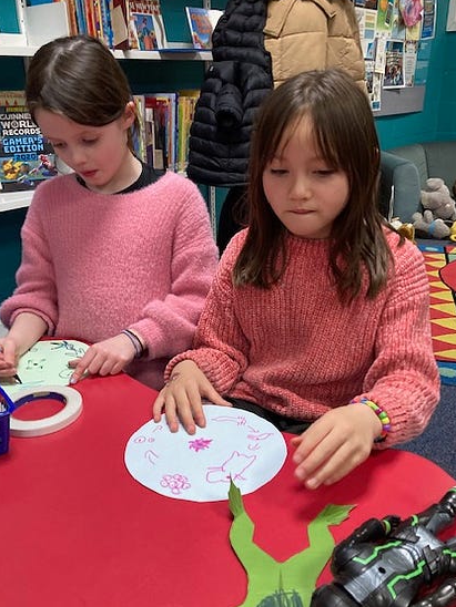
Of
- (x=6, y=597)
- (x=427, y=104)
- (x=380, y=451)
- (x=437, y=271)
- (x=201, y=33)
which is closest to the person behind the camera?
(x=6, y=597)

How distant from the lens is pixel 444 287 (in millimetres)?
2993

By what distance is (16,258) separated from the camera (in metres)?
2.20

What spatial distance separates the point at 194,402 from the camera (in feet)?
2.60

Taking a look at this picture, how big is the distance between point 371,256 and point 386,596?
51 centimetres

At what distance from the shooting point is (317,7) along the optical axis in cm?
207

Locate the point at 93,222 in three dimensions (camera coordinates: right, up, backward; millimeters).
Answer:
(-243, 148, -1104)

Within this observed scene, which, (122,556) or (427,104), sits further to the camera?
(427,104)

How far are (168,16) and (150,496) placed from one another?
2452 mm

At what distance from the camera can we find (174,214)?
1.11m

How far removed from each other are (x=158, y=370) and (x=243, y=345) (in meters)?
0.20

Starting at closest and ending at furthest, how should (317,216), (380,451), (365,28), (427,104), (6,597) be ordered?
(6,597) → (380,451) → (317,216) → (365,28) → (427,104)

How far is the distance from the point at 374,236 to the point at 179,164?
67.9 inches

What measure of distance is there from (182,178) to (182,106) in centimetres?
140

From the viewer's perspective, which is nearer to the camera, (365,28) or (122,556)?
(122,556)

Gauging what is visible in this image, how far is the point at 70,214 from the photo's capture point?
3.66 ft

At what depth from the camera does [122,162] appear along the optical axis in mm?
1117

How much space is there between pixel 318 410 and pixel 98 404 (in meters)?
0.33

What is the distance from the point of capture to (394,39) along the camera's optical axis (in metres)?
4.15

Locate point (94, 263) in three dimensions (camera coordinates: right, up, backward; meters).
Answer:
(-0.24, 0.07, -1.10)

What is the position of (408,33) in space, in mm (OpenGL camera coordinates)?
(1262, 1883, -4307)

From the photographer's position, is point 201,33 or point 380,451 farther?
point 201,33

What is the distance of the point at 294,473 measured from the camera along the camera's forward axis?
64 cm
